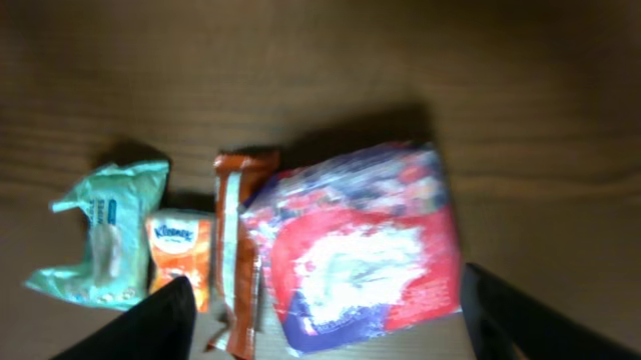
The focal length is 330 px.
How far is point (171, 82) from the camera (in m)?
0.244
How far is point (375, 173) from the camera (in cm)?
19.1
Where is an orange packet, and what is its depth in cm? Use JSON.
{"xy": [243, 169], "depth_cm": 23.9}
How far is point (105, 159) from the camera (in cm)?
25.7
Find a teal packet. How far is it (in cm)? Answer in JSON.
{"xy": [116, 195], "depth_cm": 22.5}
